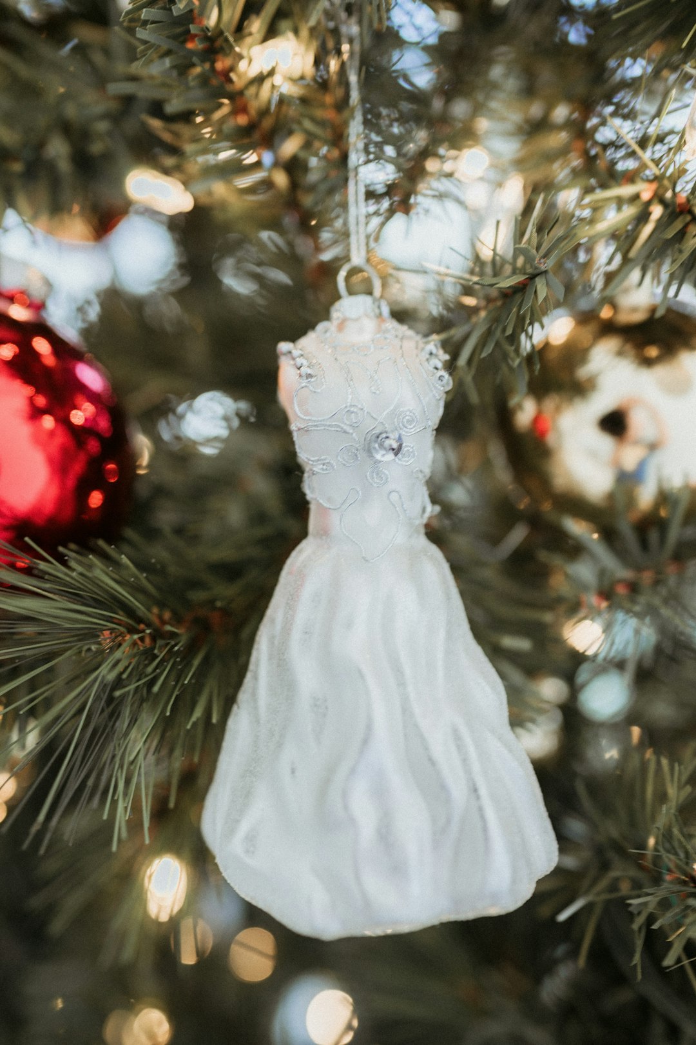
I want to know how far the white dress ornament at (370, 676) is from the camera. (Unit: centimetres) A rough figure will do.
Somewhere near 18 centimetres.
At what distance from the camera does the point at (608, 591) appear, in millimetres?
221 millimetres from the camera.
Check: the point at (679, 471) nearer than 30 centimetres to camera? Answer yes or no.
Yes
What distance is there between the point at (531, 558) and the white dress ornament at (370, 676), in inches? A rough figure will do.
About 4 inches apart.
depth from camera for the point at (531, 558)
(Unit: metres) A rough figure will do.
Looks like 0.26 metres.
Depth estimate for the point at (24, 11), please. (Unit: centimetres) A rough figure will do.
It's about 22 centimetres away.
